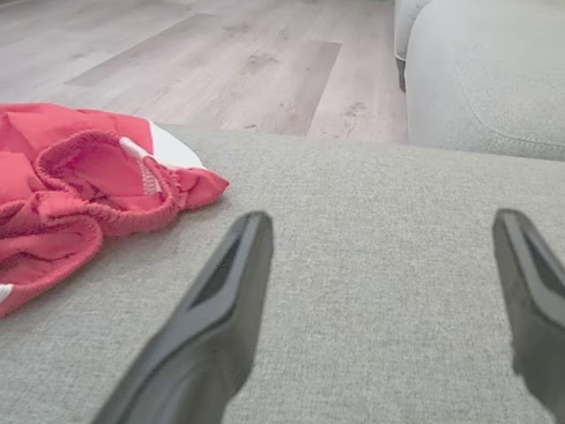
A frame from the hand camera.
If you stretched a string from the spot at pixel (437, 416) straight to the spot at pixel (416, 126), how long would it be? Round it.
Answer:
Roughly 34 inches.
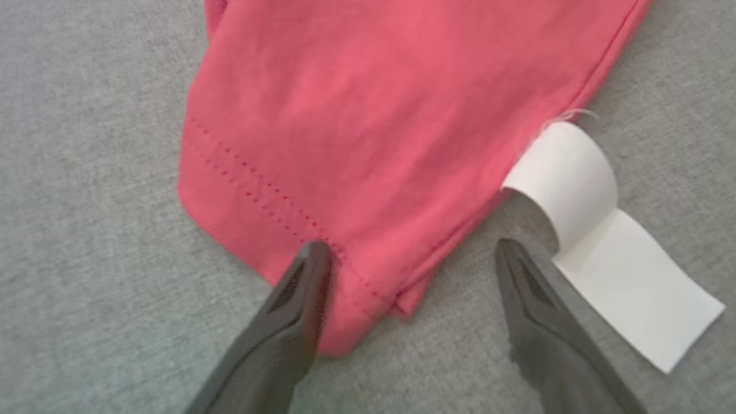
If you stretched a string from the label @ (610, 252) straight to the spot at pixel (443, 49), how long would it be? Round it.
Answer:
Roughly 3 inches.
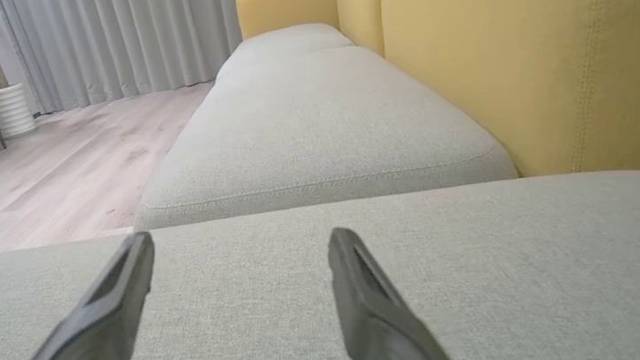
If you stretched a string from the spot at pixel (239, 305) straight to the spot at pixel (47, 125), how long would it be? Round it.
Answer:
Roughly 140 inches.
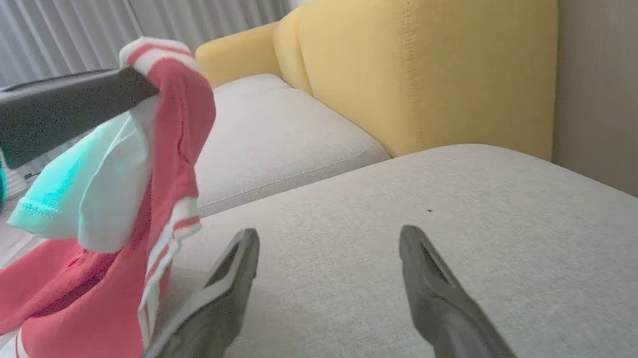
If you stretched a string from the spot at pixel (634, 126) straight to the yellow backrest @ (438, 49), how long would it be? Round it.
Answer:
Roughly 14 inches.
